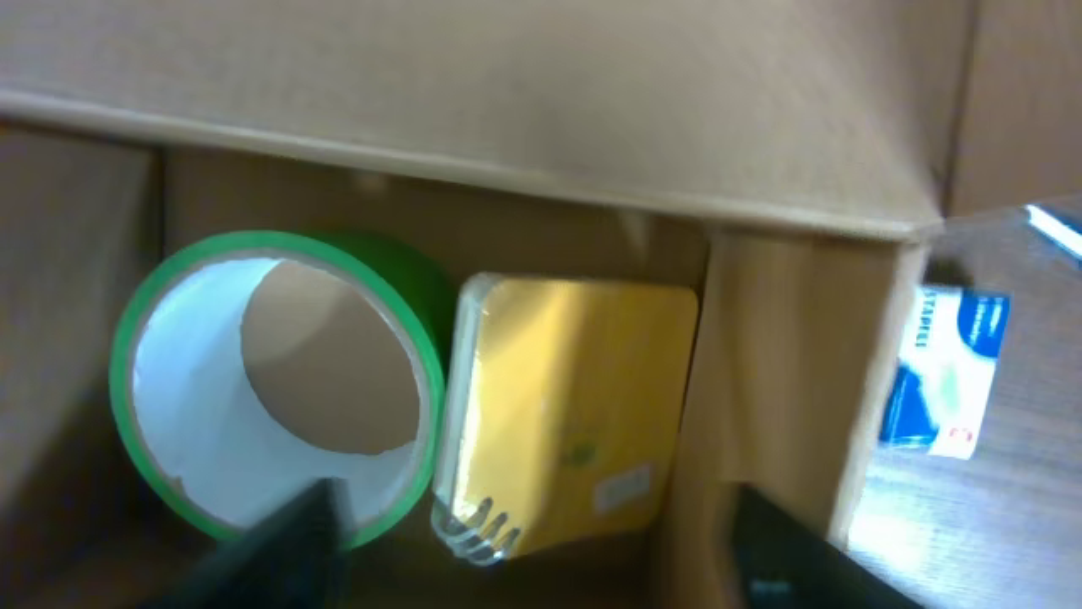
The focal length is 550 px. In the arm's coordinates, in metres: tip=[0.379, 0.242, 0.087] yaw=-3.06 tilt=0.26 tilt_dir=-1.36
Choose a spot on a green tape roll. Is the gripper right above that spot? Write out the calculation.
Green tape roll: at (224, 462)
Going straight down, the gripper lands at: (543, 401)
Gap right in the picture ≈ -0.098 m
Gap up in the picture ≈ -0.027 m
Picture right, in the arm's axes = (cos(yaw), sin(yaw)) = (cos(-3.06), sin(-3.06)) = (-0.997, -0.082)
Picture up, in the arm's axes = (-sin(yaw), cos(yaw)) = (0.082, -0.997)
Move = gap right × picture right + gap up × picture up = -0.098 × (-0.997, -0.082) + (-0.027) × (0.082, -0.997) = (0.095, 0.035) m
Target = tip + move = (0.379, 0.242) + (0.095, 0.035) = (0.474, 0.277) m
Distance to move = √(0.095² + 0.035²) = 0.101 m
Lined up (within 0.02 m)? 0.101 ≥ 0.02, so no
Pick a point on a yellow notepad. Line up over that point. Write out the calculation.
Yellow notepad: at (572, 347)
Going straight down, the gripper lands at: (543, 401)
Gap right in the picture ≈ 0.008 m
Gap up in the picture ≈ 0.013 m
Picture right, in the arm's axes = (cos(yaw), sin(yaw)) = (cos(-3.06), sin(-3.06)) = (-0.997, -0.082)
Picture up, in the arm's axes = (-sin(yaw), cos(yaw)) = (0.082, -0.997)
Move = gap right × picture right + gap up × picture up = 0.008 × (-0.997, -0.082) + 0.013 × (0.082, -0.997) = (-0.007, -0.014) m
Target = tip + move = (0.379, 0.242) + (-0.007, -0.014) = (0.372, 0.228) m
Distance to move = √((-0.007)² + (-0.014)²) = 0.016 m
Lined up already (within 0.02 m)? 0.016 < 0.02, so yes
